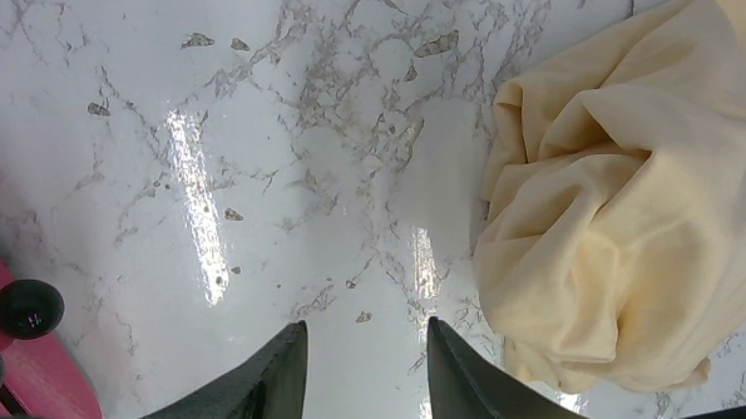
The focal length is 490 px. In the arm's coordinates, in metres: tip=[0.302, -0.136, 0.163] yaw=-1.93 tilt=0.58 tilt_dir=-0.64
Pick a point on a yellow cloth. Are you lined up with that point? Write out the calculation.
Yellow cloth: at (621, 247)
Spot straight below the gripper: (322, 222)
Gap right in the image ≈ 0.117 m
Gap up in the image ≈ 0.009 m (measured in the arm's xy plane; from this camera angle, the point appears below the landing spot)
Image right, in the arm's axes = (cos(yaw), sin(yaw)) = (cos(-1.93), sin(-1.93)) = (-0.352, -0.936)
Image up, in the arm's axes = (-sin(yaw), cos(yaw)) = (0.936, -0.352)
Move = gap right * image right + gap up * image up = 0.117 * (-0.352, -0.936) + 0.009 * (0.936, -0.352) = (-0.033, -0.113) m
Goal = tip + move = (0.302, -0.136) + (-0.033, -0.113) = (0.269, -0.249) m
Distance to move = sqrt((-0.033)^2 + (-0.113)^2) = 0.118 m
Lined up (within 0.02 m)? 0.118 >= 0.02, so no
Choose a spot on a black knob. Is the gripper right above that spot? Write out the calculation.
Black knob: at (28, 307)
Spot straight below the gripper: (322, 222)
Gap right in the image ≈ -0.148 m
Gap up in the image ≈ -0.026 m
Image right, in the arm's axes = (cos(yaw), sin(yaw)) = (cos(-1.93), sin(-1.93)) = (-0.352, -0.936)
Image up, in the arm's axes = (-sin(yaw), cos(yaw)) = (0.936, -0.352)
Move = gap right * image right + gap up * image up = -0.148 * (-0.352, -0.936) + (-0.026) * (0.936, -0.352) = (0.028, 0.148) m
Goal = tip + move = (0.302, -0.136) + (0.028, 0.148) = (0.330, 0.012) m
Distance to move = sqrt(0.028^2 + 0.148^2) = 0.151 m
Lined up (within 0.02 m)? 0.151 >= 0.02, so no
